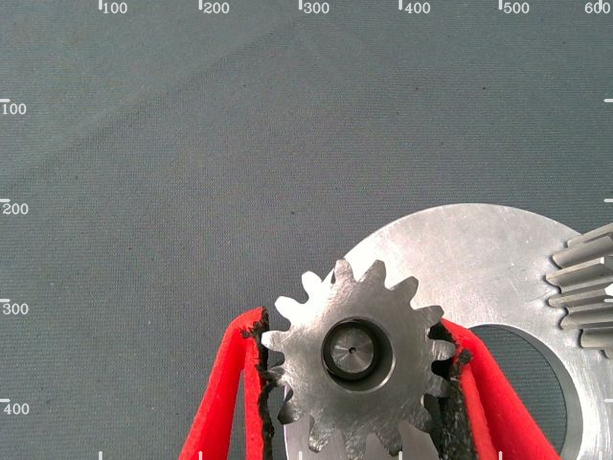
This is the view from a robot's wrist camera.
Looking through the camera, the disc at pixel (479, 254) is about 124 millimeters away.
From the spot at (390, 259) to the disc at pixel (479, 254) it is 30 millimeters.
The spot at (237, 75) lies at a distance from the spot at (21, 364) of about 126 millimeters.
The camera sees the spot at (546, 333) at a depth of 117 millimeters.
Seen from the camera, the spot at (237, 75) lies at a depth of 150 millimeters.
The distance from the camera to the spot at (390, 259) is 123 millimeters.
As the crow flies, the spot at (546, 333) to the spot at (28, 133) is 196 millimeters.
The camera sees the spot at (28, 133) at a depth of 139 millimeters.
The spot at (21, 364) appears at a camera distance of 116 millimeters.
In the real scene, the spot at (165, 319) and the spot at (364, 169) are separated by 87 millimeters, point to point.
